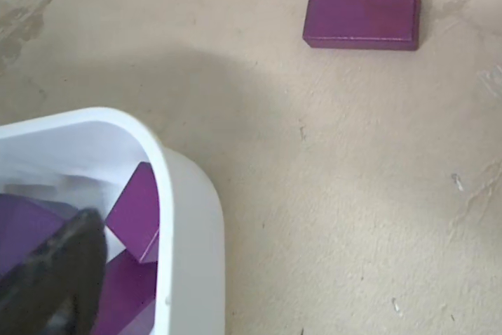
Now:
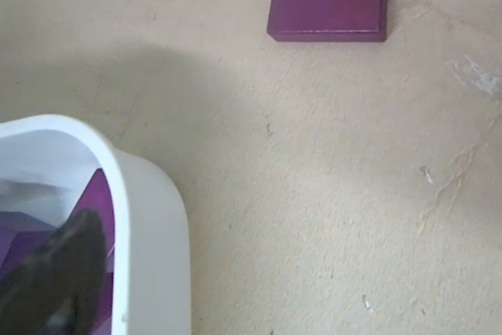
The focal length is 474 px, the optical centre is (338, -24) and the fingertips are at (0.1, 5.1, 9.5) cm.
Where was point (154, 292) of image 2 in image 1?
[192, 283]
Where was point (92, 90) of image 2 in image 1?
[135, 89]
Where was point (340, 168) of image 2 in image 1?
[371, 173]
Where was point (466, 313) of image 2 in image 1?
[496, 321]
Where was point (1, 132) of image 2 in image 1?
[51, 123]
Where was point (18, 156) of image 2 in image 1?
[66, 148]
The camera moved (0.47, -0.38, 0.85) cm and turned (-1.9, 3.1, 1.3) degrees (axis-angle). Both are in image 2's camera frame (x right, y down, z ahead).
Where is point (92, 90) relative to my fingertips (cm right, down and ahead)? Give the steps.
In image 1: (135, 89)
Lens distortion: small
With the camera's turn undone = (135, 89) rotated by (1.9, -3.1, -1.3) degrees = (108, 80)
Shift in x = 108 - 92 = 16 px
Pixels from centre = 108 - 338 = -230 px
Depth = (focal length * move right - pixels from centre * move ahead) / shift = (474 * 0.47 - (-230) * 0.85) / 16 = (222.78 - (-195.5)) / 16 = 418.28 / 16 = 26.1 cm
Right of the camera ~ -13.5 cm
Down from the camera ~ 5.9 cm
Offset = (right, down, depth) - fingertips = (-13.5, 5.9, 26.1) - (0.1, 5.1, 9.5) = (-13.6, 0.8, 16.6) cm
Would the fingertips close on that exact spot? no
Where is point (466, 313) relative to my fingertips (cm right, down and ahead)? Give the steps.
In image 1: (496, 321)
Lens distortion: small
With the camera's turn undone = (496, 321) rotated by (1.9, -3.1, -1.3) degrees = (472, 289)
Shift in y = 289 - 313 = -24 px
Pixels from centre = 289 - (-24) = 313 px
Depth = (focal length * move down - pixels from centre * move ahead) / shift = (474 * (-0.38) - 313 * 0.85) / (-24) = (-180.12 - 266.05) / (-24) = -446.17 / (-24) = 18.6 cm
Right of the camera ~ 5.0 cm
Down from the camera ~ 12.3 cm
Offset = (right, down, depth) - fingertips = (5.0, 12.3, 18.6) - (0.1, 5.1, 9.5) = (4.9, 7.2, 9.1) cm
Would the fingertips close on that exact spot? no
